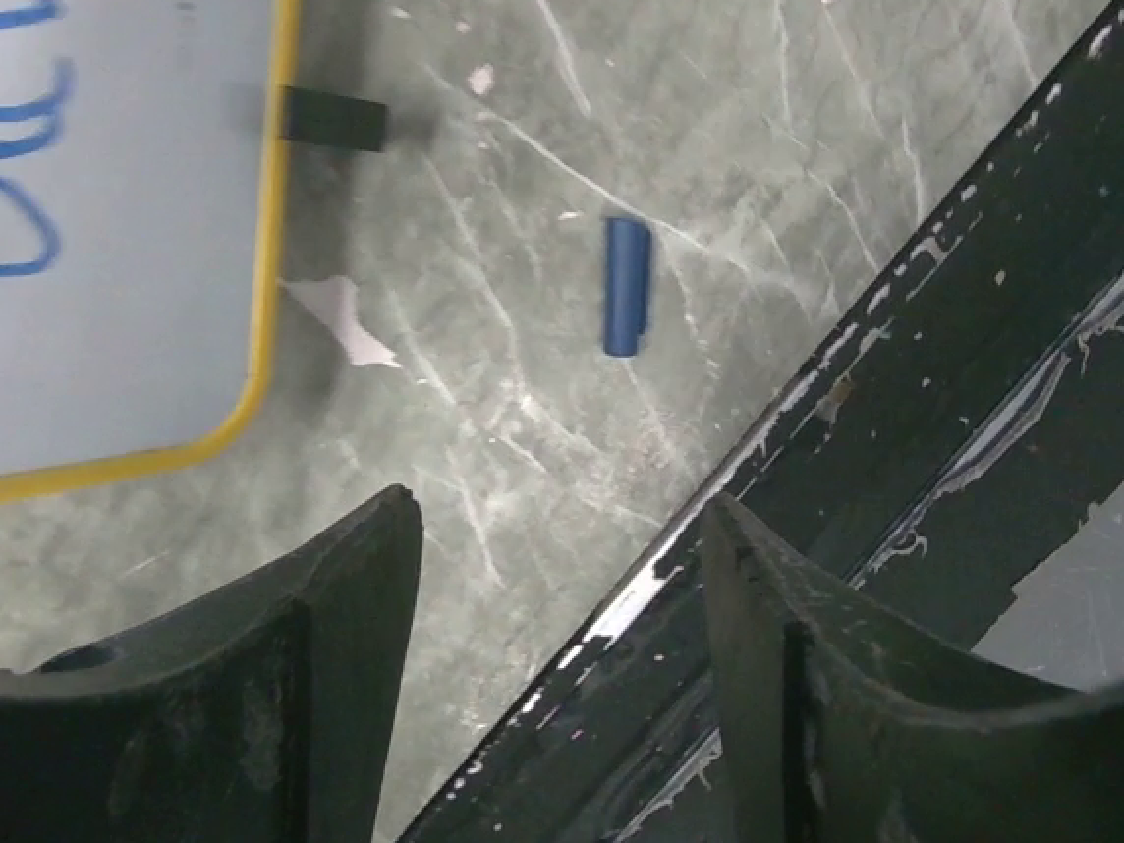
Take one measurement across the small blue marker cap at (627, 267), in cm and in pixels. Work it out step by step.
Real span ≈ 4.1 cm
Opposite edges: (626, 356), (629, 219)
Span in pixels = √((629 − 626)² + (356 − 219)²) = 137 px
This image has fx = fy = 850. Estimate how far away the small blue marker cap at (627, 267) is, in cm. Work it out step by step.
Depth = focal length × real span / span in pixels = 850 × 4.1 / 137 = 25.4 cm
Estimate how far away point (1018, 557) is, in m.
0.296
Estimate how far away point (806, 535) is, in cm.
28.9
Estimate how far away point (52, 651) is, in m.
0.275
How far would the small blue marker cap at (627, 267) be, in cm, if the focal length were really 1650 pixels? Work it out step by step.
Depth = focal length × real span / span in pixels = 1650 × 4.1 / 137 = 49.4 cm
